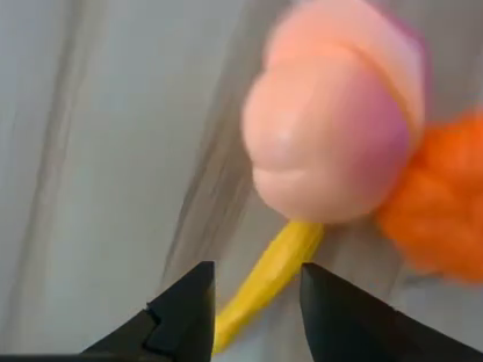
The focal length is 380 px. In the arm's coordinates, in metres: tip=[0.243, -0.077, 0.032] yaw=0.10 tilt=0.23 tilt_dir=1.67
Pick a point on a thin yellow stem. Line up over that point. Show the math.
Thin yellow stem: pixel (262, 284)
Going straight down, the gripper lands at: (251, 253)
Error right in the picture ≈ 0.004 m
Error up in the picture ≈ -0.009 m
Picture right, in the arm's axes = (cos(yaw), sin(yaw)) = (cos(0.10), sin(0.10)) = (0.995, 0.100)
Picture up, in the arm's axes = (-sin(yaw), cos(yaw)) = (-0.100, 0.995)
Move = error right * picture right + error up * picture up = 0.004 * (0.995, 0.100) + (-0.009) * (-0.100, 0.995) = (0.005, -0.009) m
Goal = tip + move = (0.243, -0.077) + (0.005, -0.009) = (0.248, -0.086) m
Length of the move = sqrt(0.005^2 + (-0.009)^2) = 0.010 m
Lined up before moving (within 0.02 m)? 0.010 < 0.02, so yes
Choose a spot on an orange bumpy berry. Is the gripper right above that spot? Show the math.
Orange bumpy berry: pixel (482, 198)
Going straight down, the gripper lands at: (251, 253)
Error right in the picture ≈ 0.059 m
Error up in the picture ≈ 0.024 m
Picture right, in the arm's axes = (cos(yaw), sin(yaw)) = (cos(0.10), sin(0.10)) = (0.995, 0.100)
Picture up, in the arm's axes = (-sin(yaw), cos(yaw)) = (-0.100, 0.995)
Move = error right * picture right + error up * picture up = 0.059 * (0.995, 0.100) + 0.024 * (-0.100, 0.995) = (0.056, 0.030) m
Goal = tip + move = (0.243, -0.077) + (0.056, 0.030) = (0.299, -0.047) m
Length of the move = sqrt(0.056^2 + 0.030^2) = 0.064 m
Lined up (within 0.02 m)? 0.064 >= 0.02, so no
